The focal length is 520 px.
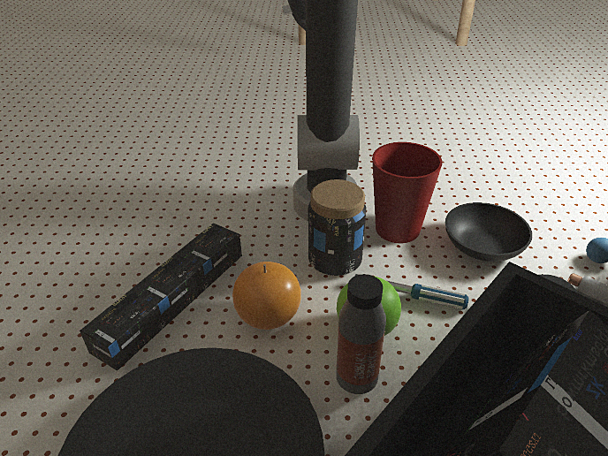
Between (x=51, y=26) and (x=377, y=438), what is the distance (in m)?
1.416

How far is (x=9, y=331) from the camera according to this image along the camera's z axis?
0.572m

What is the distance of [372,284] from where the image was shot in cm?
44.4

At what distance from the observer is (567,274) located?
2.077ft

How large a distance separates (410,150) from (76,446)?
0.493 metres

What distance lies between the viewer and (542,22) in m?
1.385

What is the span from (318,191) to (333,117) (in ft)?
0.310

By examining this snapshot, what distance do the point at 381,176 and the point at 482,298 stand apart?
228 mm

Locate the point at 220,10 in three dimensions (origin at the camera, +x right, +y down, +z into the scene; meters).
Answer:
(-0.235, -0.615, 1.482)

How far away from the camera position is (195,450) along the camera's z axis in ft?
1.503

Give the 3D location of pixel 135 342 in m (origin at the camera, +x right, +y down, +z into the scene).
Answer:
(-0.174, 0.118, 0.539)

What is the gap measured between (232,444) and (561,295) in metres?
0.315

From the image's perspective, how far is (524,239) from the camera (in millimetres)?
653

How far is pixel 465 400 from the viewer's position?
49.5 centimetres

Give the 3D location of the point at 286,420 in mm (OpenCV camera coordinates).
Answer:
(-16, 174, 471)

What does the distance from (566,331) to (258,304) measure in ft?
0.923

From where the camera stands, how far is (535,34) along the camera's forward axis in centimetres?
130.9

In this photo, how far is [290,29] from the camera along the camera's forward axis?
134.9cm
